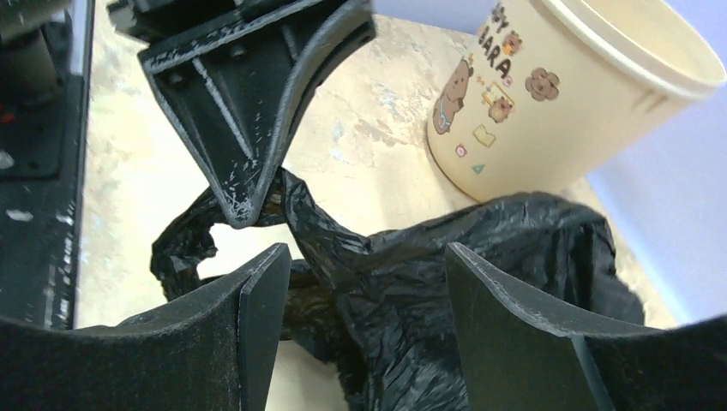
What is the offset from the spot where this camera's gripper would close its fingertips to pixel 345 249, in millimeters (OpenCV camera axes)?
(-11, 3, 30)

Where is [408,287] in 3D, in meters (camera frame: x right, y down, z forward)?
(0.024, 0.048, 0.238)

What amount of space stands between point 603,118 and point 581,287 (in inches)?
6.43

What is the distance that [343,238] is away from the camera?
0.180 meters

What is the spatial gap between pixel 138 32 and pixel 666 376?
18.5 cm

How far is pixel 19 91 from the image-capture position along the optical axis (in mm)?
315

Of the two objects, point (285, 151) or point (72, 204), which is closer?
point (285, 151)

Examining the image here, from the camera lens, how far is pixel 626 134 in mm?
364

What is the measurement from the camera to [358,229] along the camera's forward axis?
40.3 centimetres

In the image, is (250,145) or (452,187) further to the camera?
(452,187)

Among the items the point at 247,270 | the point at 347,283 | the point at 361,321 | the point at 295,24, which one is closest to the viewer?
the point at 247,270

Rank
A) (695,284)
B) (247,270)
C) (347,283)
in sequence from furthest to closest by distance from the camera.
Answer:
1. (695,284)
2. (347,283)
3. (247,270)

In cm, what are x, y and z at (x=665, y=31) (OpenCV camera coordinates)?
(34.0, -20.8, 42.4)

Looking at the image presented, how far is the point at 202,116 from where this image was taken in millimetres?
170

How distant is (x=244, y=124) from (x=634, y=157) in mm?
646

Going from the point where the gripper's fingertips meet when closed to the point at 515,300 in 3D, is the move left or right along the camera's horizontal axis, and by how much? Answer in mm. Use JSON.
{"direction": "right", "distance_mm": 36}

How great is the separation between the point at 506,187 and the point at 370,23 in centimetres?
32.7

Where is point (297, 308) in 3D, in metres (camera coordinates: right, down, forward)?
(-0.055, 0.072, 0.279)

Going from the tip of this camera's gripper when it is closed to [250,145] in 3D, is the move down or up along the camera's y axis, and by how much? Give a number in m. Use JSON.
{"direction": "up", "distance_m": 0.046}

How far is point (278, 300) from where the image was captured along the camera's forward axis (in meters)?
0.129

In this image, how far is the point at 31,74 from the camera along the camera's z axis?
0.313 meters

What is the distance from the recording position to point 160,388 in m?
0.061

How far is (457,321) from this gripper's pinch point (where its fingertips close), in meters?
0.044

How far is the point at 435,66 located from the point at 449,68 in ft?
0.106

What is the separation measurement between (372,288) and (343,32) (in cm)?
14.4

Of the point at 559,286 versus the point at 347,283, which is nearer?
the point at 347,283

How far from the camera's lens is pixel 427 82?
606 mm
